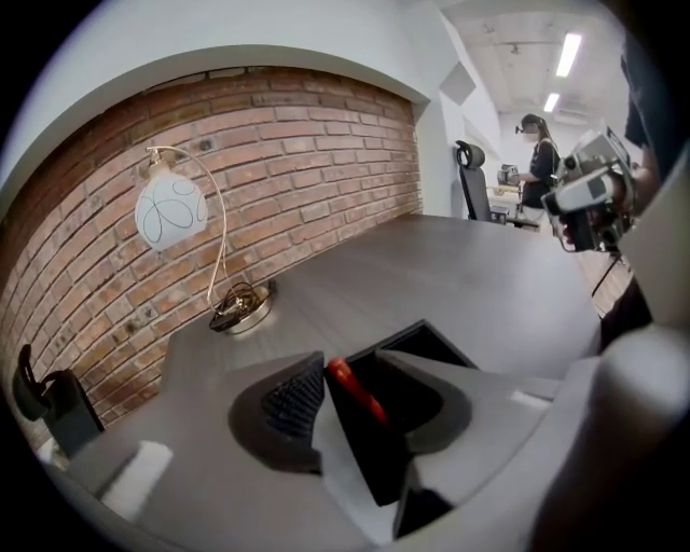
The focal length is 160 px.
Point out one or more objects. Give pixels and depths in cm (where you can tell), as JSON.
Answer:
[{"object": "black square pen holder", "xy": [433, 340], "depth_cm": 10.9}, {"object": "red pen", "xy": [356, 394]}]

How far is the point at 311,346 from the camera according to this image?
0.850 feet

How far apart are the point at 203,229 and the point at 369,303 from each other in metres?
0.341

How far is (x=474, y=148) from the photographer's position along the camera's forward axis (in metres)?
0.636

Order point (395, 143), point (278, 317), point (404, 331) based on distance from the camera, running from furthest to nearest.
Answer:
point (395, 143)
point (278, 317)
point (404, 331)

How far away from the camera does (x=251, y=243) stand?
449 millimetres

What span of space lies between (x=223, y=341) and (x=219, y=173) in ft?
1.420

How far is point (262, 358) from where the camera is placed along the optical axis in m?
0.251

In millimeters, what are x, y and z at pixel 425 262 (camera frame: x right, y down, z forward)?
(208, -32, 406)

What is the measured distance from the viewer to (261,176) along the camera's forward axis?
405 millimetres

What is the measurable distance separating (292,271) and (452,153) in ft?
3.515

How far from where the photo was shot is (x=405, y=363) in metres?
0.072

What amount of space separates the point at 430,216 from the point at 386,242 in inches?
15.51

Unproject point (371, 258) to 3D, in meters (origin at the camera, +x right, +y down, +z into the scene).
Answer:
(0.073, -0.050, 0.486)

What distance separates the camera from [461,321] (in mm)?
235

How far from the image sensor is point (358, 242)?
2.035 feet

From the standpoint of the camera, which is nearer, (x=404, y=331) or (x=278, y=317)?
(x=404, y=331)

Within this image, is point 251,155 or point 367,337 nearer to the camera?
point 367,337
